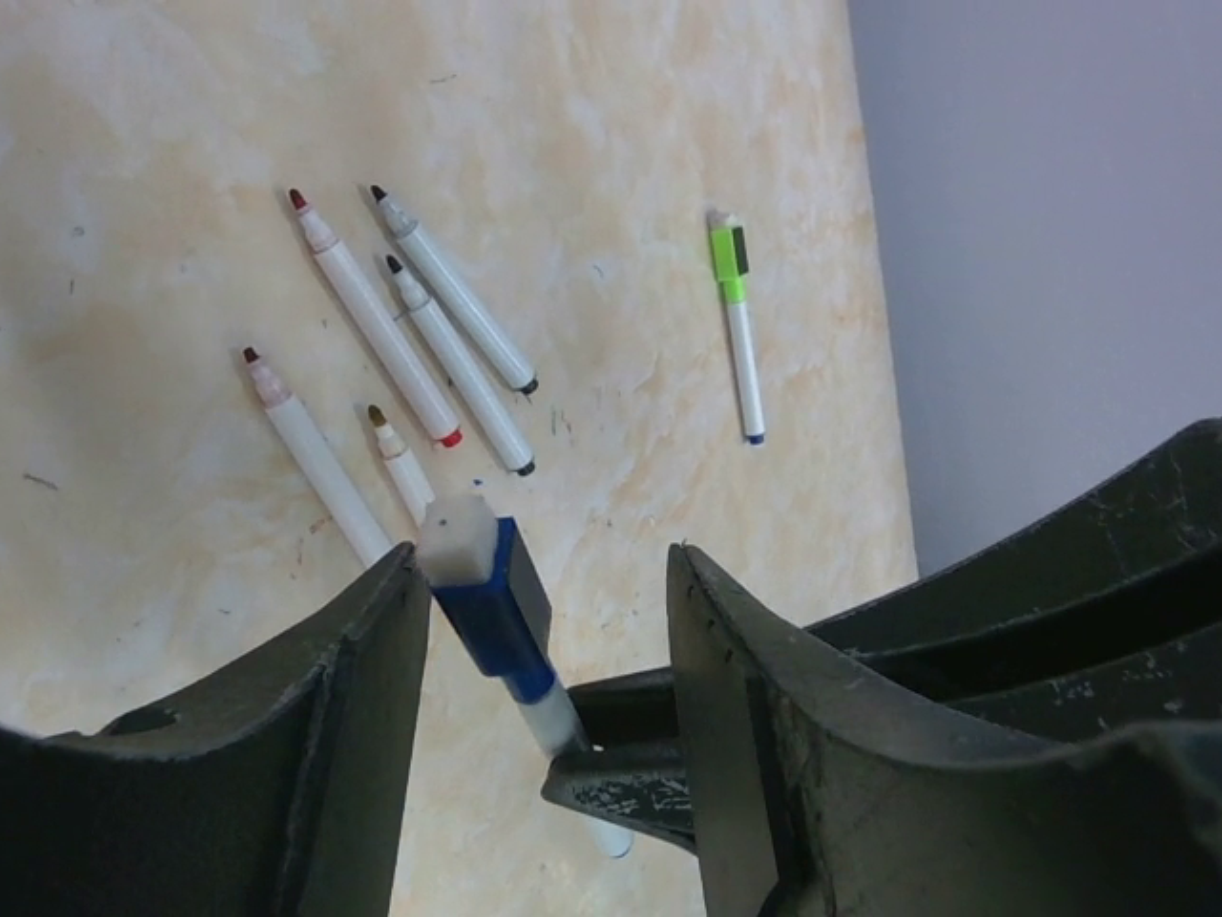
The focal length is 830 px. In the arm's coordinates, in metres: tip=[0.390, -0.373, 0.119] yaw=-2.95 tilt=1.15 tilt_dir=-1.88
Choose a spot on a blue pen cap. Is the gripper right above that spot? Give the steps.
Blue pen cap: pixel (491, 602)
Going straight down, the gripper lands at: (265, 547)
Offset right in the image ≈ -0.027 m (measured parallel to the ground, though from here the point appears right of the landing spot)
Offset up in the image ≈ -0.004 m
Image right, in the arm's axes = (cos(yaw), sin(yaw)) = (cos(-2.95), sin(-2.95)) = (-0.982, -0.190)
Image up, in the arm's axes = (-sin(yaw), cos(yaw)) = (0.190, -0.982)
Move = offset right × image right + offset up × image up = -0.027 × (-0.982, -0.190) + (-0.004) × (0.190, -0.982) = (0.026, 0.009) m
Target = tip + move = (0.390, -0.373) + (0.026, 0.009) = (0.416, -0.364) m
Length of the move = √(0.026² + 0.009²) = 0.028 m
Lined up (within 0.02 m)? 0.028 ≥ 0.02, so no
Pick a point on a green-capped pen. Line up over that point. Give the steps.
Green-capped pen: pixel (736, 325)
Going straight down, the gripper lands at: (265, 547)
Offset right in the image ≈ 0.240 m
Offset up in the image ≈ 0.099 m
Image right, in the arm's axes = (cos(yaw), sin(yaw)) = (cos(-2.95), sin(-2.95)) = (-0.982, -0.190)
Image up, in the arm's axes = (-sin(yaw), cos(yaw)) = (0.190, -0.982)
Move = offset right × image right + offset up × image up = 0.240 × (-0.982, -0.190) + 0.099 × (0.190, -0.982) = (-0.217, -0.143) m
Target = tip + move = (0.390, -0.373) + (-0.217, -0.143) = (0.173, -0.516) m
Length of the move = √((-0.217)² + (-0.143)²) = 0.260 m
Lined up before moving (within 0.02 m)? 0.260 ≥ 0.02, so no
